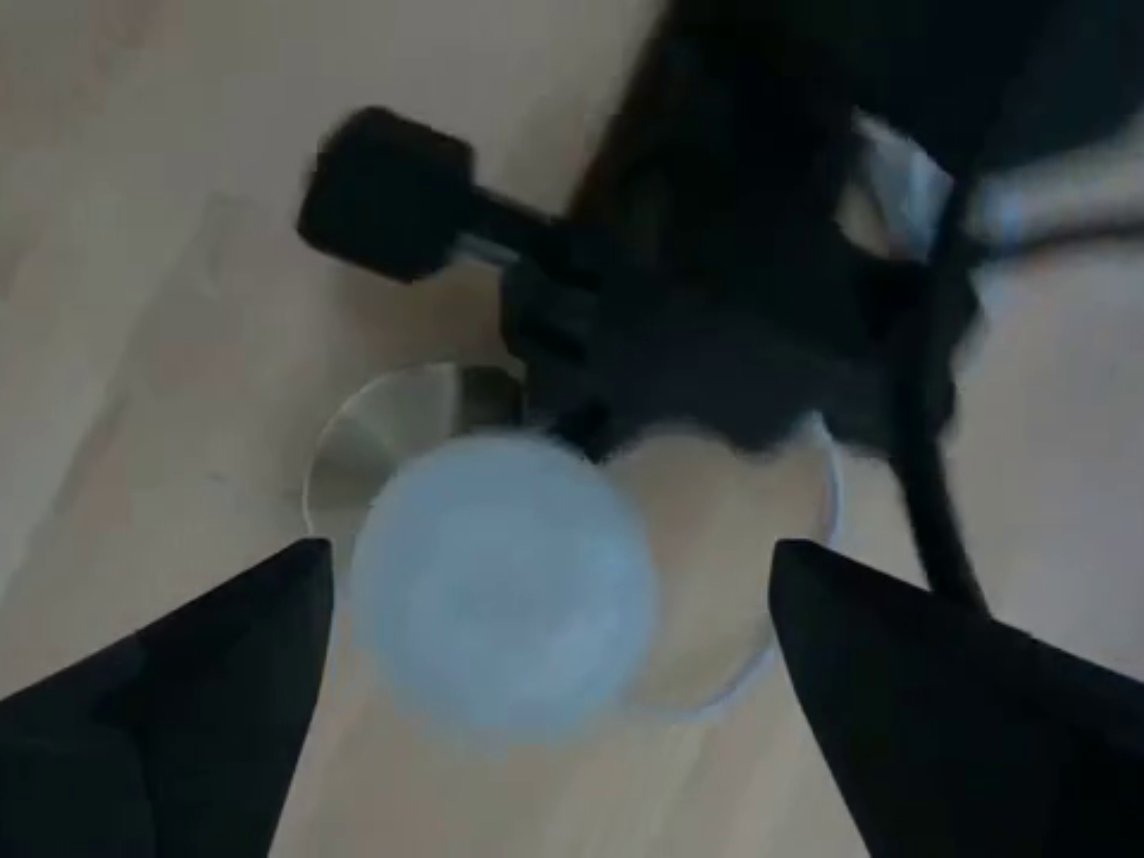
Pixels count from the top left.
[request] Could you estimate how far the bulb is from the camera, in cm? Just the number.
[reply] 14.4
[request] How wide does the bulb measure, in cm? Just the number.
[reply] 5.9
